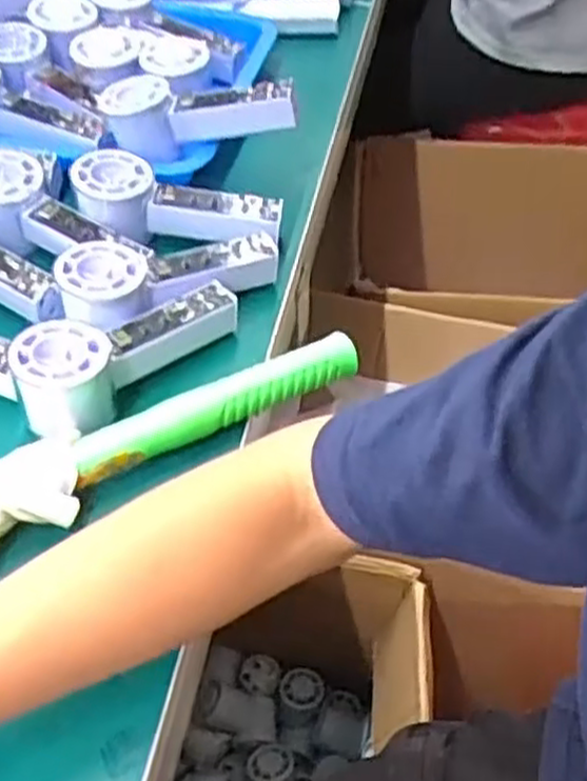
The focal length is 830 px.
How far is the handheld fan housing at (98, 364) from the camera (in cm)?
52.7
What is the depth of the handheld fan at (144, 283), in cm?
56.6
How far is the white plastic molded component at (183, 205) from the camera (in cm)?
61.6
